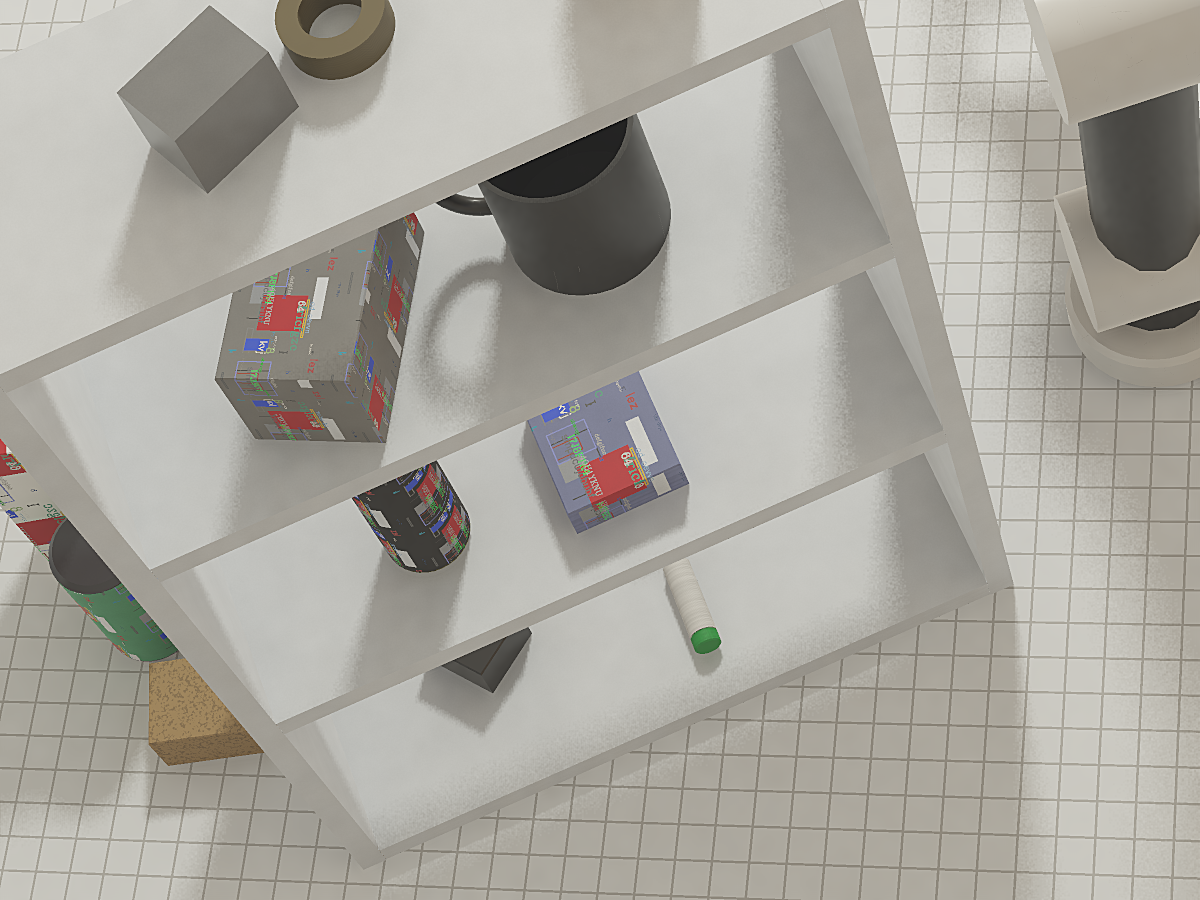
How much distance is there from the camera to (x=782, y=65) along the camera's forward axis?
5.928 ft

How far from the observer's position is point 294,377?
1.70 meters

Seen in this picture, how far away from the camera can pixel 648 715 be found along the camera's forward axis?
2138 mm

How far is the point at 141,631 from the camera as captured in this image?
2208 millimetres

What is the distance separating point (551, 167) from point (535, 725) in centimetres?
48.1

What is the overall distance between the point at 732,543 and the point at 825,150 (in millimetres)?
461

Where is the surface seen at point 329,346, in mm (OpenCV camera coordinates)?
(-139, -53, 1706)

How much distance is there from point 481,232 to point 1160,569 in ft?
1.86

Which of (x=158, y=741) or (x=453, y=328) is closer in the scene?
(x=453, y=328)

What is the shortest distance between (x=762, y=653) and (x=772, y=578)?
0.174ft

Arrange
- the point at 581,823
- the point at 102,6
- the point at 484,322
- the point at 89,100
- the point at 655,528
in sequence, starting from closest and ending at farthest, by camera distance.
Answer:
the point at 89,100
the point at 484,322
the point at 655,528
the point at 581,823
the point at 102,6

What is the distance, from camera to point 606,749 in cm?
213.4

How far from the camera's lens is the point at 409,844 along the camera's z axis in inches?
84.48

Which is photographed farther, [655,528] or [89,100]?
[655,528]

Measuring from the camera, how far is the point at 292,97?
1.58m

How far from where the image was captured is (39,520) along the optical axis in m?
2.21

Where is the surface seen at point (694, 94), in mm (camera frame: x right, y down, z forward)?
(52, -194, 1811)
